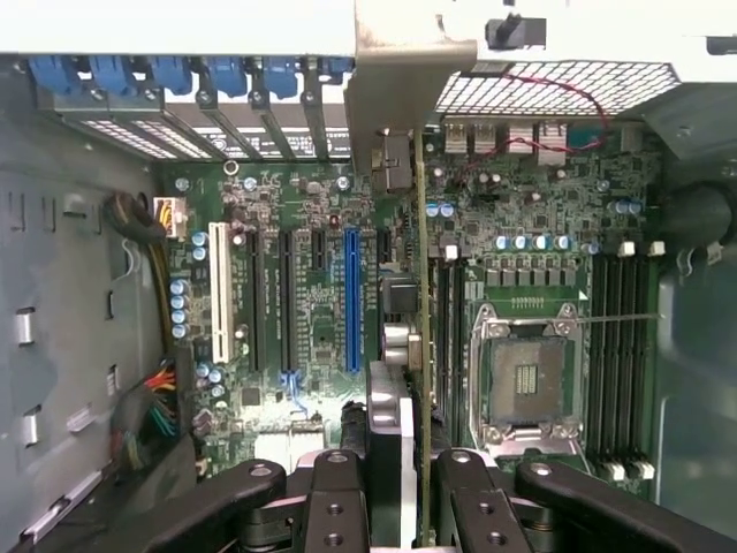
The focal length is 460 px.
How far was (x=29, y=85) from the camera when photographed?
0.548 feet

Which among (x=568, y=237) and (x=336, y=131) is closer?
(x=336, y=131)

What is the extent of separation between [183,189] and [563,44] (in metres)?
0.226

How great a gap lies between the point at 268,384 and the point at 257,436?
35 mm

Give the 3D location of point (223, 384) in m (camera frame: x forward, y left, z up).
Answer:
(0.290, 0.092, -0.066)

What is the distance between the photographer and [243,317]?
28.8 centimetres

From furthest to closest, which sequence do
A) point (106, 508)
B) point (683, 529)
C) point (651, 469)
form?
point (651, 469) > point (106, 508) > point (683, 529)

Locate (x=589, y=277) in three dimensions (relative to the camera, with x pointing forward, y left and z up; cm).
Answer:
(30.0, -14.7, 0.3)

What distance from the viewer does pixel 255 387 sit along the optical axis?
0.292 m

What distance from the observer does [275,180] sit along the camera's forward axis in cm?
28.5

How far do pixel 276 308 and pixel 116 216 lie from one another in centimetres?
10.7

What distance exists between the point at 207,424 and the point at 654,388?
30.0 centimetres

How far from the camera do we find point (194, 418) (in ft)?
0.926

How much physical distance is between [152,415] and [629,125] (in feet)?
1.058

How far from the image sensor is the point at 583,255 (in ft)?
0.978

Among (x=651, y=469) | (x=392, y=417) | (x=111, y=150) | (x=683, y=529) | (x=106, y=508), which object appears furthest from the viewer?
(x=651, y=469)

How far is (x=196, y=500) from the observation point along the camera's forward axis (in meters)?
0.087

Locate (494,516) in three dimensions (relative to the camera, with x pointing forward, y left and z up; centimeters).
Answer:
(8.1, -2.3, -4.2)

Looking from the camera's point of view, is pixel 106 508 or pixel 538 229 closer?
pixel 106 508

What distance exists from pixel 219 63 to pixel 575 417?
11.61 inches

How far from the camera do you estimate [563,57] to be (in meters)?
0.140

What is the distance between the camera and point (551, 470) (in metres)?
0.100

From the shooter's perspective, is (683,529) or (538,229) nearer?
(683,529)
